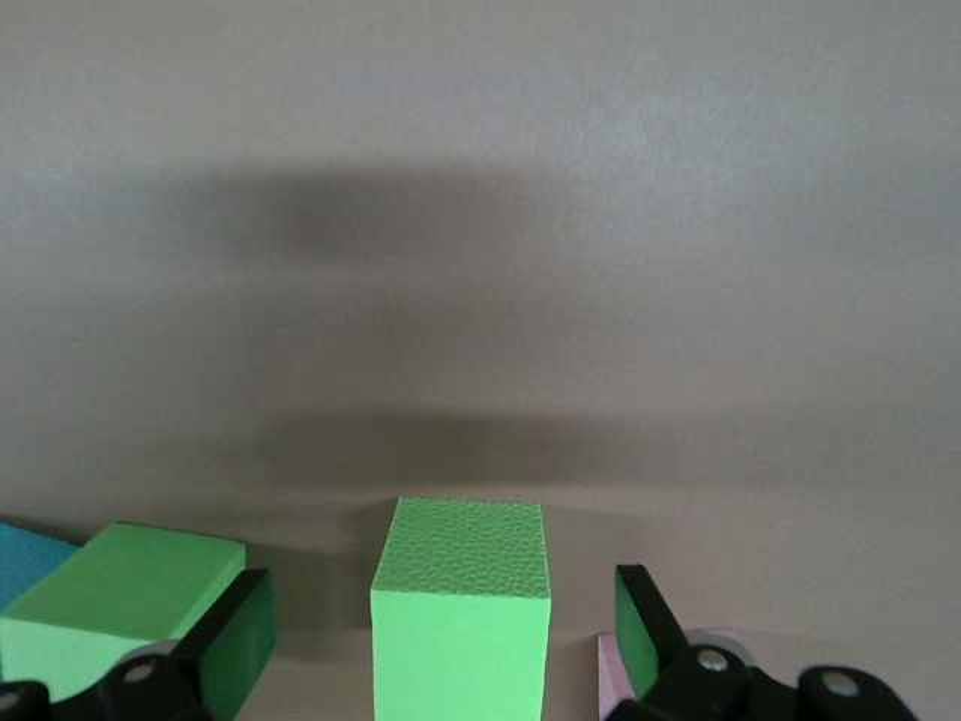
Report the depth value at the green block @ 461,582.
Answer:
20.2 cm
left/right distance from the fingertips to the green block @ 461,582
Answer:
0.3 cm right
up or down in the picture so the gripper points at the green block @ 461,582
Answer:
Down
